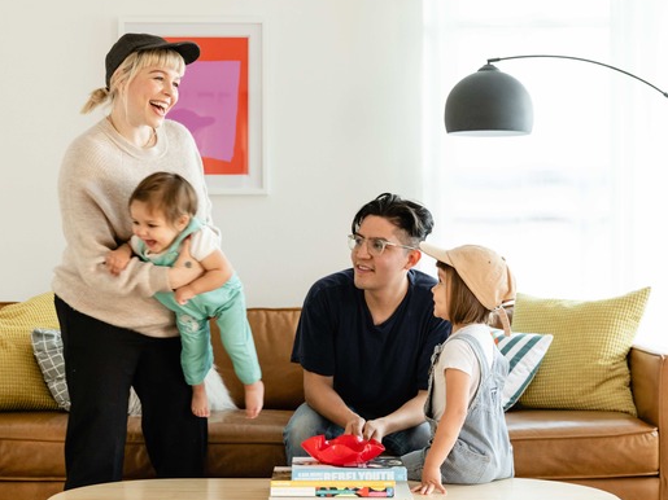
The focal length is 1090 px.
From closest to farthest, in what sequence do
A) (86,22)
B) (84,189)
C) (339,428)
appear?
(84,189) → (339,428) → (86,22)

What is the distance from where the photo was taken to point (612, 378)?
3491 mm

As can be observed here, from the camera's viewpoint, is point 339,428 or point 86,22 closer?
point 339,428

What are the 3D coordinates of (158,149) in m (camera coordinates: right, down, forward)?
(-0.42, -0.24, 2.57)

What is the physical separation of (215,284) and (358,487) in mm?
563

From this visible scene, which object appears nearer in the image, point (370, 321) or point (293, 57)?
point (370, 321)

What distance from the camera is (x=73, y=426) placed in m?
2.53

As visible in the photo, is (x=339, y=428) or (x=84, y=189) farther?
(x=339, y=428)

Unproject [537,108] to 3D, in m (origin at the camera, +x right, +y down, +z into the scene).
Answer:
(0.76, -0.53, 4.11)

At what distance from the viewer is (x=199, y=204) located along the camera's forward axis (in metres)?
2.54

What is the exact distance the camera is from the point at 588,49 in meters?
4.12

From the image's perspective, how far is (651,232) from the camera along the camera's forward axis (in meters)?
4.11

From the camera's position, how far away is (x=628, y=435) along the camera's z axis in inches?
127

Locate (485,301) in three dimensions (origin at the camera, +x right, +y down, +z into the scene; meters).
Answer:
(0.35, 0.12, 2.49)

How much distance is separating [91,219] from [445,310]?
85 cm

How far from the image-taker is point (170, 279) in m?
2.42

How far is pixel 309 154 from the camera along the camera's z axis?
4.15 metres

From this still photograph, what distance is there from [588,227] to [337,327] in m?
1.45

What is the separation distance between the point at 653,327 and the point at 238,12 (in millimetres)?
1943

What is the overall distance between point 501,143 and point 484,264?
1.69 metres

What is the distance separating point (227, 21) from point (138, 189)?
1.83m

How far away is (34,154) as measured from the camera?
13.4 ft

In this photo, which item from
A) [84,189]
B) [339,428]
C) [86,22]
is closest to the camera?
[84,189]
